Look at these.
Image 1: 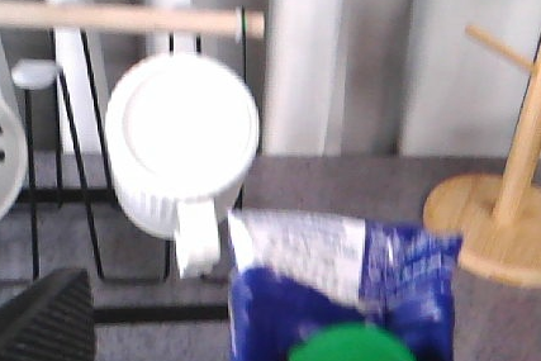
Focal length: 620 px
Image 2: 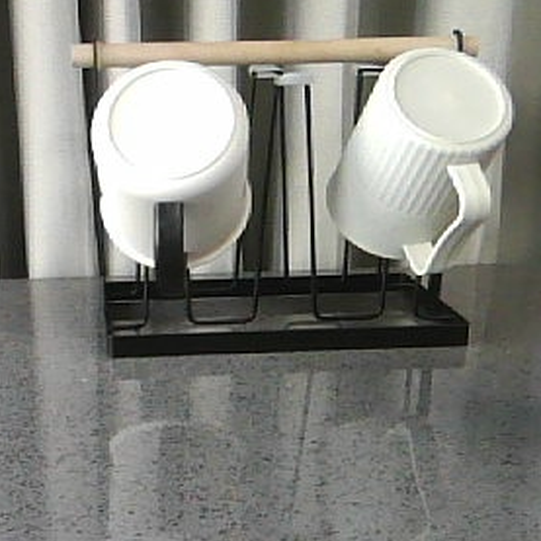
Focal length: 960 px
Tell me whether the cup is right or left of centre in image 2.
right
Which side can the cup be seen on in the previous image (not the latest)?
left
